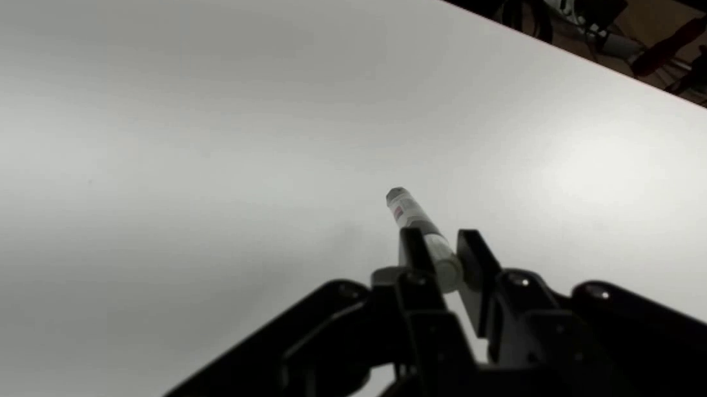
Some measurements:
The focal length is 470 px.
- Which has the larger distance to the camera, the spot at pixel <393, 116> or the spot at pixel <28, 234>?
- The spot at pixel <393, 116>.
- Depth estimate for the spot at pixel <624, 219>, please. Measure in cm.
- 39.5 cm.
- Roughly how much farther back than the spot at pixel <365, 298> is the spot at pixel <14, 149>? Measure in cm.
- 21.7 cm.
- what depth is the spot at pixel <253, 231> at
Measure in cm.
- 34.4 cm.
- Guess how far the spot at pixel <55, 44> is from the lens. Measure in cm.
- 36.4 cm.
